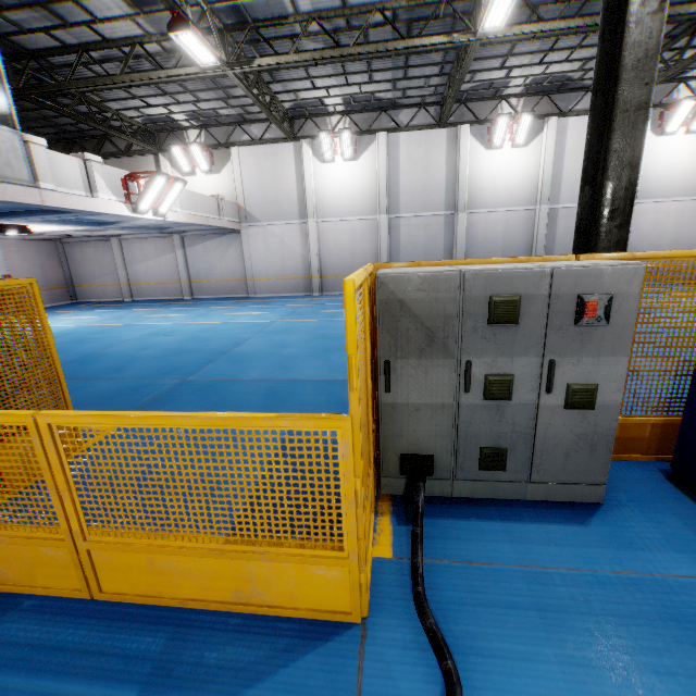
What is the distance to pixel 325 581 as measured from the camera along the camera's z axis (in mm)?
2285

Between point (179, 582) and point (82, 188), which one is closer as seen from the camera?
point (179, 582)

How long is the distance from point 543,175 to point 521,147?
1.75 metres

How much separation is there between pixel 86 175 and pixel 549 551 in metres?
13.2

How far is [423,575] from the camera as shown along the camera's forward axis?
2631mm

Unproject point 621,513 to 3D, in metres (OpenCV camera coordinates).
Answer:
(2.46, 1.49, 3.13)

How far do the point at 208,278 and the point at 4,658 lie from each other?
20.7 m

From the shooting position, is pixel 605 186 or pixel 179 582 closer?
pixel 179 582

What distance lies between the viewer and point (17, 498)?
12.2 feet

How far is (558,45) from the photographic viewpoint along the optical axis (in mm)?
12578

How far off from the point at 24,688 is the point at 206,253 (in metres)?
21.0

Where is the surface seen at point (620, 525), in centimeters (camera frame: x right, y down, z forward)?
(235, 153, 300)

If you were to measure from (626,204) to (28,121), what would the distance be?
2473 cm

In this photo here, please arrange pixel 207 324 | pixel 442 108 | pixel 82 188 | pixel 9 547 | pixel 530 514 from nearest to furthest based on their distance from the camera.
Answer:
pixel 9 547
pixel 530 514
pixel 82 188
pixel 207 324
pixel 442 108

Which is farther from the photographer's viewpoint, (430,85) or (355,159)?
(355,159)

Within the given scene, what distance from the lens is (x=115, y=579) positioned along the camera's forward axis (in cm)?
252

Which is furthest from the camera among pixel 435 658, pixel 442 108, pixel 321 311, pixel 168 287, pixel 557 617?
pixel 168 287

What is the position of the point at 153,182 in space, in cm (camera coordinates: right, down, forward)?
(-618, -528, 1108)

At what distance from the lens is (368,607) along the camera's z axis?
2367 mm

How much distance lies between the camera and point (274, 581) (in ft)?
7.67

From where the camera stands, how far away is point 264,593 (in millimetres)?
2379

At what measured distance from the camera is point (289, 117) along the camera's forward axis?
17688mm

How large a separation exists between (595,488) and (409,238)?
1719 cm
